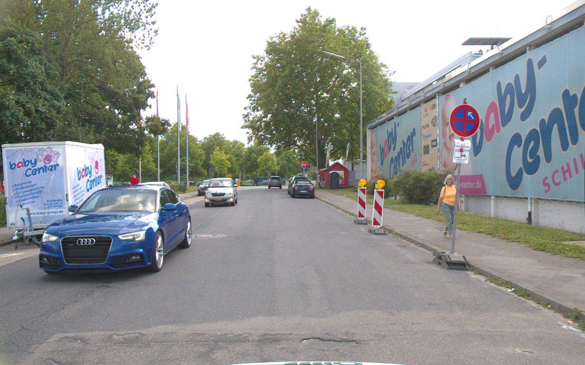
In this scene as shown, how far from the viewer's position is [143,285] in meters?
7.18

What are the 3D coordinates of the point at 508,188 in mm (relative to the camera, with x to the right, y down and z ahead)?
(9864, 411, 22987)

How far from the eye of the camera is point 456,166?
29339 mm

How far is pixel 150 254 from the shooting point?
8013 millimetres

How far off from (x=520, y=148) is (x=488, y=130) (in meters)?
3.45

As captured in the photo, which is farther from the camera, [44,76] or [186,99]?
[186,99]

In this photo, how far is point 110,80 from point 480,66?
2646 cm

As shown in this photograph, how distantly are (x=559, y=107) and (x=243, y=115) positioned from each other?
55158 millimetres

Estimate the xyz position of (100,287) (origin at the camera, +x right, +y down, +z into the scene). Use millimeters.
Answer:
(-2902, 1524, 7249)

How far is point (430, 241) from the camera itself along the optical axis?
11701 mm

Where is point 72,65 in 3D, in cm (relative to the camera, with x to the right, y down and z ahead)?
(-1616, -784, 3529)

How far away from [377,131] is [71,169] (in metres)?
41.1

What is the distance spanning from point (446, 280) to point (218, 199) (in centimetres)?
2052

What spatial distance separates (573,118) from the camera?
1797 centimetres

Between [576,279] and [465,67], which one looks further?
[465,67]

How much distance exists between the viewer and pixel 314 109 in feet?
200

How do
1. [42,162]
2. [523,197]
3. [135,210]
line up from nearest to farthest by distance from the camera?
[135,210], [42,162], [523,197]

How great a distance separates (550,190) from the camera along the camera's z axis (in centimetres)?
1959

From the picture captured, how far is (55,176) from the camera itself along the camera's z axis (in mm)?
12578

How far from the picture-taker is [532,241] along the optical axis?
1118 cm

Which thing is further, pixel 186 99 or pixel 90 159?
pixel 186 99

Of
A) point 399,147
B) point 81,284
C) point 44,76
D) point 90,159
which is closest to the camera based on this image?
point 81,284

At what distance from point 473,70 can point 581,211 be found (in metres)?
10.6
